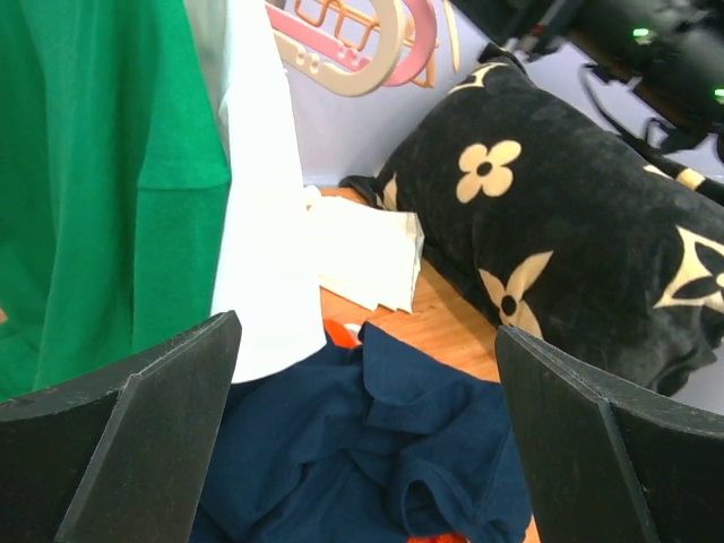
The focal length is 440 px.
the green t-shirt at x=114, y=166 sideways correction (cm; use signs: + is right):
-11.9
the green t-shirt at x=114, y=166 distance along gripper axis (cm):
8.5
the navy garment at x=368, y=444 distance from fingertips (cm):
20.1
